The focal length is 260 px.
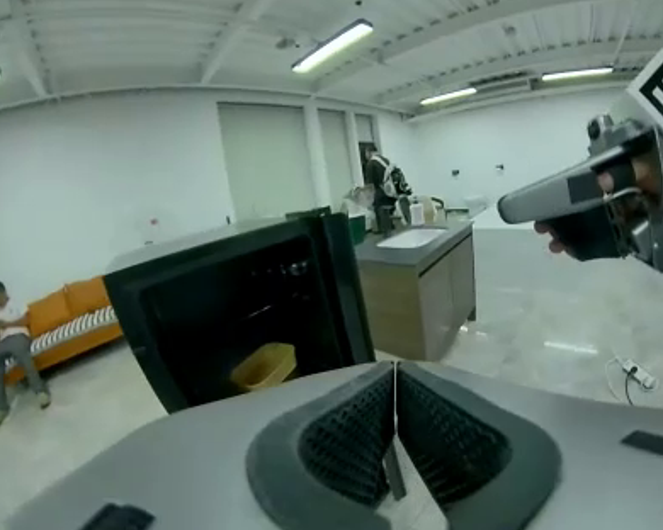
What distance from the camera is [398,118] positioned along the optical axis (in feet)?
17.066

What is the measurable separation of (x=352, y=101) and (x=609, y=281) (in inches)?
198.26

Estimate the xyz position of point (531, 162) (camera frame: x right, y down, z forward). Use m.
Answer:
(3.926, -2.041, 3.854)

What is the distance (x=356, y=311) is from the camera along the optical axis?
0.548 meters

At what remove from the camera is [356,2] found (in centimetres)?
179.6

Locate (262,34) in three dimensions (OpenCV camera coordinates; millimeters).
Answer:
(-931, -2552, 2301)

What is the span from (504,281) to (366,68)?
343.7cm

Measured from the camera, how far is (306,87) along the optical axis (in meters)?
3.831

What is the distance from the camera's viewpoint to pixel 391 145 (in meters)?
5.156

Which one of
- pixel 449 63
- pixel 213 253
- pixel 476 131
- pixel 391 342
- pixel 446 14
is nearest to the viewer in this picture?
pixel 213 253

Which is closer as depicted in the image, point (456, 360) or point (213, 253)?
point (213, 253)

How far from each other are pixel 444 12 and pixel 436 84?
2.084 metres

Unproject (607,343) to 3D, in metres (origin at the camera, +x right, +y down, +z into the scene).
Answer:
(1.652, 0.565, 1.000)

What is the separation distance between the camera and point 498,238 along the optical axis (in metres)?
1.911

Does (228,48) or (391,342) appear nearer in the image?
(391,342)

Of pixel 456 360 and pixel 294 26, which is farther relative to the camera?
pixel 294 26

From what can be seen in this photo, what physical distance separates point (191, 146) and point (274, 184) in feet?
4.493

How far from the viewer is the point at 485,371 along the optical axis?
126.0 centimetres

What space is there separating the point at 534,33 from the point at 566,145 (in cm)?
244.3

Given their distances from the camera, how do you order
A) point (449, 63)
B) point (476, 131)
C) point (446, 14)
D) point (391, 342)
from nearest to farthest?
point (391, 342) < point (446, 14) < point (449, 63) < point (476, 131)

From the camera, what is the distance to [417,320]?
112.0cm

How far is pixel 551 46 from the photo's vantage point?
83.01 inches

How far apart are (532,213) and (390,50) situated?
151.15 inches
